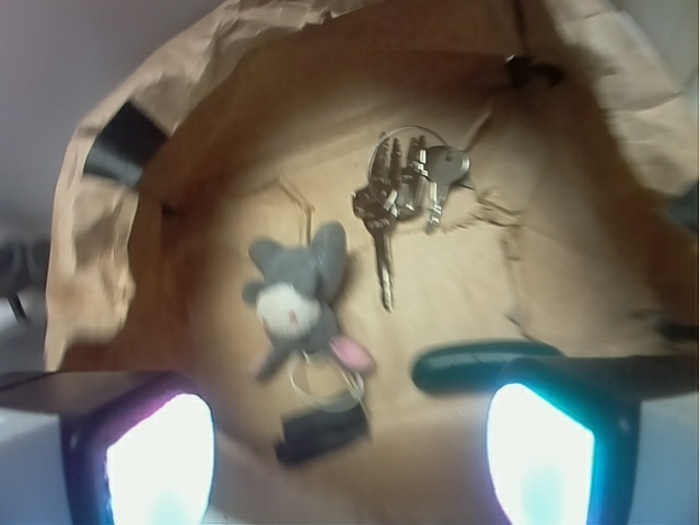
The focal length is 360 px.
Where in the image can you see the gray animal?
[294, 289]

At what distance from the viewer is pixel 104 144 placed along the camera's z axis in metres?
0.170
